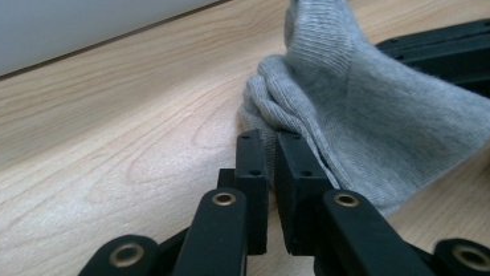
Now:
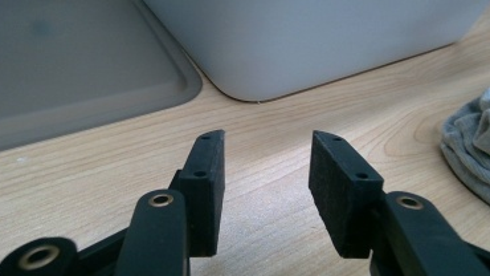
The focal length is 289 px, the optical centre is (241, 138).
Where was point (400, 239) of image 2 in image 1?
on the gripper
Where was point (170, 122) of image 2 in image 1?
out of view
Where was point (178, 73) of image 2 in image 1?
out of view
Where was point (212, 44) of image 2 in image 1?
out of view
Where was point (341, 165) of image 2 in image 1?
on the gripper
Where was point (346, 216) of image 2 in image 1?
on the gripper
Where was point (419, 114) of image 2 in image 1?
[223, 93]
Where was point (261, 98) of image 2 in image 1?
out of view
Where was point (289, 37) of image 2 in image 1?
out of view
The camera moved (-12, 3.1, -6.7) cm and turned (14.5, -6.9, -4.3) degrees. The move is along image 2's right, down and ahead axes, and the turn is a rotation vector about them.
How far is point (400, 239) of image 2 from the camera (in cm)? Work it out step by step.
Match in image 1: it moves with the camera, so can't triangulate
Depth ≈ 5.9 cm
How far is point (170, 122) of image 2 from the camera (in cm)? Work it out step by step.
Match in image 1: out of view, so can't triangulate
Depth ≈ 17.4 cm
